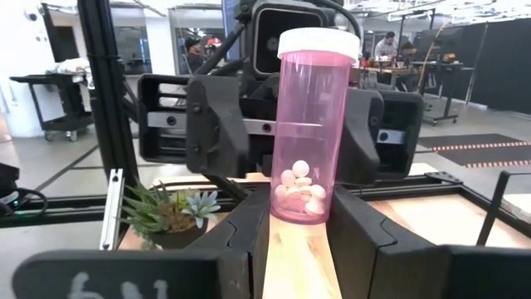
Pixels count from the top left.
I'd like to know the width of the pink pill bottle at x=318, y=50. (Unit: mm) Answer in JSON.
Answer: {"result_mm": 23}
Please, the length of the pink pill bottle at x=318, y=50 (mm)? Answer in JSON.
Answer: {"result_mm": 65}
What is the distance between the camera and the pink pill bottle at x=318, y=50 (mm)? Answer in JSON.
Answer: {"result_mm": 84}
